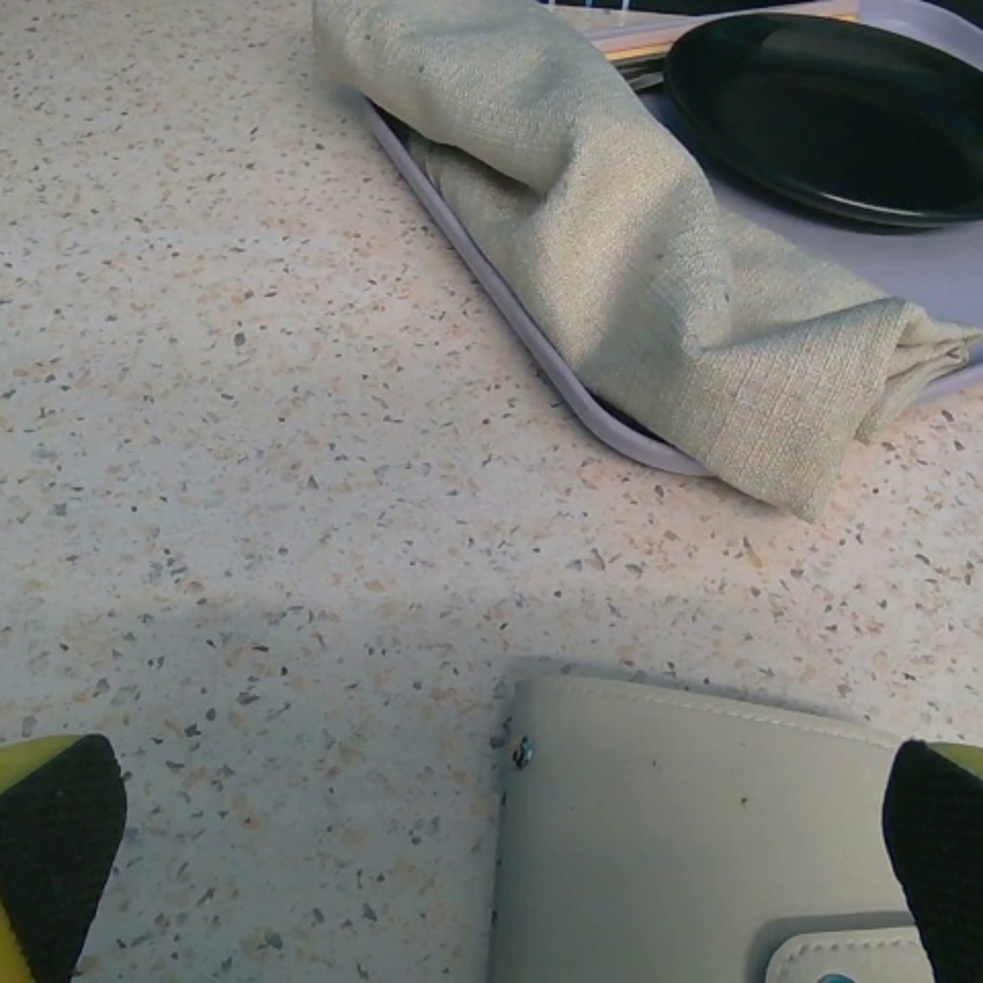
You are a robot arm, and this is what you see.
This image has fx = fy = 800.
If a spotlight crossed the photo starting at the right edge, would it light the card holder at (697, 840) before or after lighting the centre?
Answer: Before
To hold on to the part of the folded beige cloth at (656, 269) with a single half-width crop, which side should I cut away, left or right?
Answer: Left
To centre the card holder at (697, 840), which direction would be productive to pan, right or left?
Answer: Right
